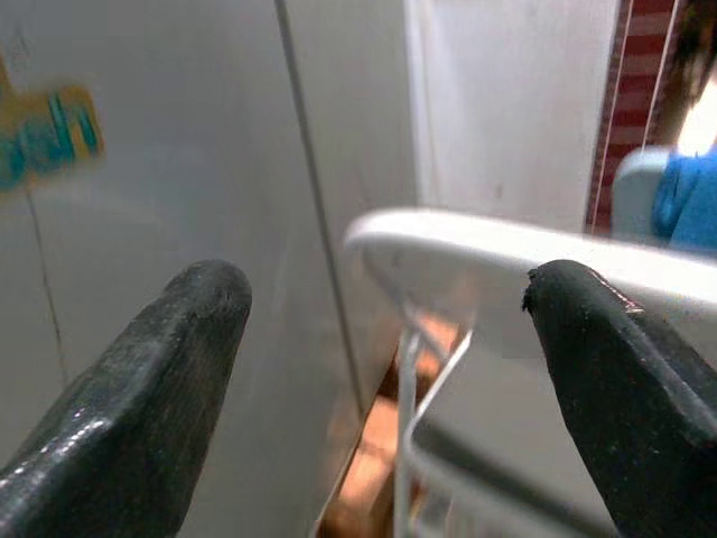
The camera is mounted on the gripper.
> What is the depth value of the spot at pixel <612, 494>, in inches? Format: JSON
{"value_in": 2.9}
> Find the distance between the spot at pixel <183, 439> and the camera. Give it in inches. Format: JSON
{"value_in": 2.7}
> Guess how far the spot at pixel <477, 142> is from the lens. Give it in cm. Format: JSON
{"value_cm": 81.7}
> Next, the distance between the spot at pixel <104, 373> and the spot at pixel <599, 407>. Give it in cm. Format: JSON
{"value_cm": 7.6}
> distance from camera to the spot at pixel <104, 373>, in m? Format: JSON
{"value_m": 0.060}
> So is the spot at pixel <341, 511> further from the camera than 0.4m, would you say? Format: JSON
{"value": true}
